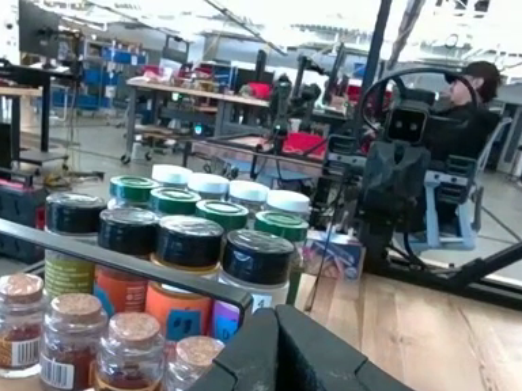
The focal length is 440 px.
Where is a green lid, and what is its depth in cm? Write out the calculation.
Location: (284, 224)
Edges: (256, 215), (306, 233)
Span in pixels = sqrt((306 - 256)**2 + (233 - 215)**2) = 53 px
True span ~ 4.3 cm
Distance = focal length * true span / span in pixels = 440 * 4.3 / 53 = 35.7 cm
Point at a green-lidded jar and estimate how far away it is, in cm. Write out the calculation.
Location: (171, 201)
Edges: (150, 202), (197, 202)
Span in pixels = 197 - 150 = 47 px
True span ~ 3.9 cm
Distance = focal length * true span / span in pixels = 440 * 3.9 / 47 = 36.5 cm
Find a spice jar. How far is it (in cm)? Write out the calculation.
Location: (15, 299)
Edges: (14, 274), (14, 378)
Span in pixels = 378 - 274 = 104 px
True span ~ 6.6 cm
Distance = focal length * true span / span in pixels = 440 * 6.6 / 104 = 27.9 cm
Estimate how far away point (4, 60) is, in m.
3.58
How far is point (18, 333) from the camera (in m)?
0.27
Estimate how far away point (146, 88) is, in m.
4.38
